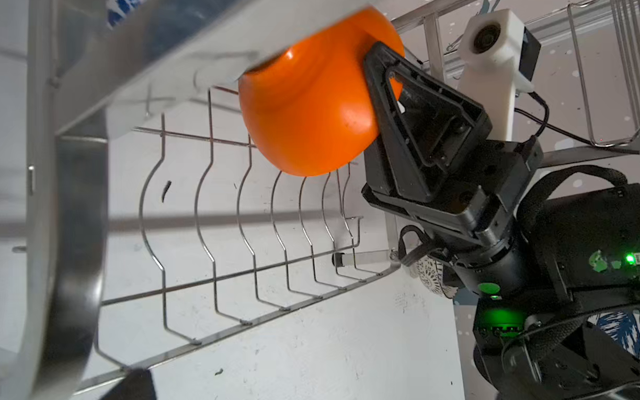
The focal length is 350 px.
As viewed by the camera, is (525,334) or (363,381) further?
(363,381)

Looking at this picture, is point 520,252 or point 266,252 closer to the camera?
point 520,252

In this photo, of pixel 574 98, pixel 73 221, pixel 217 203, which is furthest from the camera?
pixel 574 98

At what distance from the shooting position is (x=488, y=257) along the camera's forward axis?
0.767 feet

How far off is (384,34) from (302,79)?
2.12 inches

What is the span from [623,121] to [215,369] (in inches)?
29.96

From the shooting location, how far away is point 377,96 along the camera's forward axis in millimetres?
180

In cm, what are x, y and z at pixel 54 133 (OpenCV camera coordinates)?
(-5.9, -1.4, 7.9)

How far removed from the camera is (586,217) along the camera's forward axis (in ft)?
0.72

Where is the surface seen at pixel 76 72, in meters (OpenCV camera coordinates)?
(-0.051, -0.025, 0.073)

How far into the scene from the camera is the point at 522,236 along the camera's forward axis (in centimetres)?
24.7

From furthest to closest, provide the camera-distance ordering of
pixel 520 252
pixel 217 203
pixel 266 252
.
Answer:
pixel 266 252
pixel 217 203
pixel 520 252

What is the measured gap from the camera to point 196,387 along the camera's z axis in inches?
10.35

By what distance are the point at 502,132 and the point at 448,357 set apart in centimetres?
56.7

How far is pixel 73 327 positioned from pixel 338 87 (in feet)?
0.46

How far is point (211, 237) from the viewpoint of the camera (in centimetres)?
28.4

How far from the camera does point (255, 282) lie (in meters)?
0.32

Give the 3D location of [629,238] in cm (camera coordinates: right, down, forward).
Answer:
(18.0, 2.1, 20.3)

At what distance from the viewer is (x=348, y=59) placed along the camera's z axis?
0.580 feet

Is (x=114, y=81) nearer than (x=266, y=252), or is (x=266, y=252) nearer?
(x=114, y=81)

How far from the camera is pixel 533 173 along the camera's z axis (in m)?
0.19

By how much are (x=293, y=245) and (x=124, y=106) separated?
295mm

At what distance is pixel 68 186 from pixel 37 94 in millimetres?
21
